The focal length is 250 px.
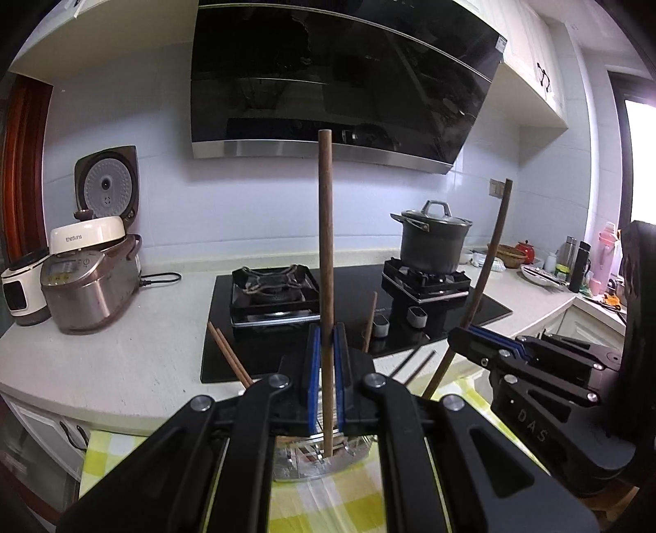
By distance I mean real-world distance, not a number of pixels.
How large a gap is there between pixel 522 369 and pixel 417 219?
1.919 feet

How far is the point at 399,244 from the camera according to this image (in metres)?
1.026

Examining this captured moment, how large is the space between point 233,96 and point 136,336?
2.022ft

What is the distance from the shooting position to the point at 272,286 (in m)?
0.578

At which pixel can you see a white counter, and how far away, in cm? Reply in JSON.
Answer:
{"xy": [123, 349], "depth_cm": 38.0}

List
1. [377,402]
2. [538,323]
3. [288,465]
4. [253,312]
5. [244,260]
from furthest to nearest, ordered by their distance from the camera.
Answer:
1. [244,260]
2. [538,323]
3. [253,312]
4. [288,465]
5. [377,402]

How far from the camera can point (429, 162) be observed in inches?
31.89

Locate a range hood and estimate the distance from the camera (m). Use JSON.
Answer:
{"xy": [340, 82], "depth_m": 0.536}

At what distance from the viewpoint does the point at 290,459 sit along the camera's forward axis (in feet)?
0.818

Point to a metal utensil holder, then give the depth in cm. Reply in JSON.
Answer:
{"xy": [304, 463], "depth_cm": 26.3}

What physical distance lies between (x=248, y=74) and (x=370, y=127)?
385 millimetres

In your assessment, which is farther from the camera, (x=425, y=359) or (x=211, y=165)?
(x=211, y=165)

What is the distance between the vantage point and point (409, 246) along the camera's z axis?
2.265 feet

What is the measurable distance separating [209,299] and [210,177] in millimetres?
388

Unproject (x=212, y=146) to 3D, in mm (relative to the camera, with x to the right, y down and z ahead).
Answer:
(-320, -346, 597)

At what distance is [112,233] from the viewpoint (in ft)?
1.442

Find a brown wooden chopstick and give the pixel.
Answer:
(326, 246)

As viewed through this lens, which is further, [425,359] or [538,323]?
[538,323]

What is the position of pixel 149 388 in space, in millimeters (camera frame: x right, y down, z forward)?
(-295, 196, 311)

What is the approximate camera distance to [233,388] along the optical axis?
0.351m

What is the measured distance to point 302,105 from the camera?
0.572m
